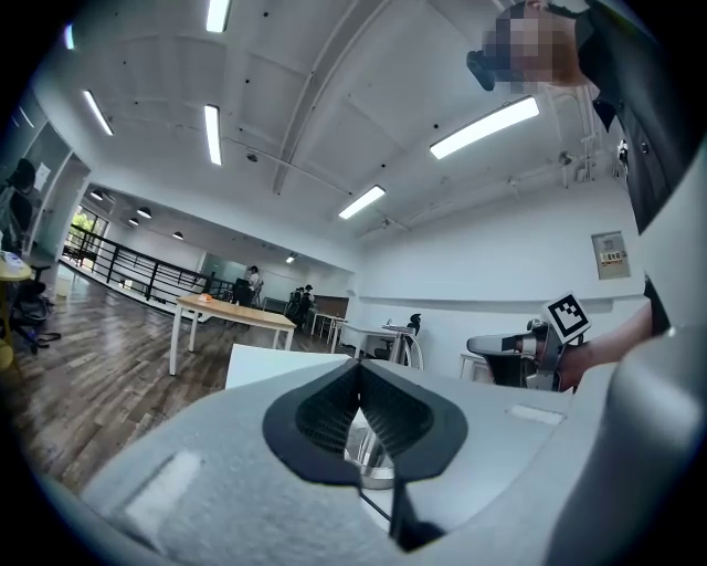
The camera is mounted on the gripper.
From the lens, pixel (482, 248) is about 2.22 metres away.
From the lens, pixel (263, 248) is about 4.85 metres away.
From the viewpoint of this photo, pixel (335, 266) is 4.57 metres away.
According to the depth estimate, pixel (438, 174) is 2.27 metres from the camera.
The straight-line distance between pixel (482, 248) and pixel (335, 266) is 3.46 metres.
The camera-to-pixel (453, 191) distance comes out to 2.48 metres.
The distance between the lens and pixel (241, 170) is 3.01 metres.
